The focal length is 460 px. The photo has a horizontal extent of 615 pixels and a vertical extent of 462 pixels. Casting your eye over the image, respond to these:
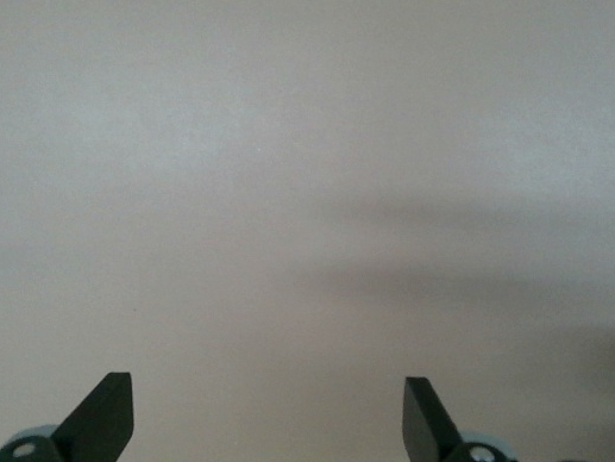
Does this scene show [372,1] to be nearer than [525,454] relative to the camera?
Yes

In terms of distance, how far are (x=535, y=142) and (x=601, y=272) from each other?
0.634 feet

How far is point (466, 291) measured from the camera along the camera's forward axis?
613 mm

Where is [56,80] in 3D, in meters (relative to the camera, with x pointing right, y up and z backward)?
(-0.322, 0.193, -0.579)

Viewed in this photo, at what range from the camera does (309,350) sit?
2.042ft

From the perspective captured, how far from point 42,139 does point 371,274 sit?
1.525 ft

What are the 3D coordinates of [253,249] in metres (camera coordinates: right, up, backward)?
(-0.071, -0.024, -0.606)

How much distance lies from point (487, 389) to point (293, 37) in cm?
53.0

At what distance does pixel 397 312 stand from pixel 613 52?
0.42 meters

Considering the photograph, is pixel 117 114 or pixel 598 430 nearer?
pixel 117 114

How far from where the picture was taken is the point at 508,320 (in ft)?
2.02

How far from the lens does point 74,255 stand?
607 mm

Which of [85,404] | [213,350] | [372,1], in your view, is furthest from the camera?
[213,350]

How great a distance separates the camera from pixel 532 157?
59.2cm

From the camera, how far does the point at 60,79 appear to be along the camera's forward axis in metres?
0.58

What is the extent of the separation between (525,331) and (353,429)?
0.874 ft

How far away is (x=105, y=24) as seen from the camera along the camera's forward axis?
57.1cm

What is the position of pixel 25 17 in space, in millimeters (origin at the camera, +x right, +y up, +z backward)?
(-357, 271, -570)

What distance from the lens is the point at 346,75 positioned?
579 mm

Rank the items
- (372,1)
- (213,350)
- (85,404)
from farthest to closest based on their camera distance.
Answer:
(213,350) > (372,1) > (85,404)

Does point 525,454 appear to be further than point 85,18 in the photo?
Yes

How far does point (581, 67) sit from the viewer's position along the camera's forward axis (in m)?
0.58

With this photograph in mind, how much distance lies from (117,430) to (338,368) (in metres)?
0.51
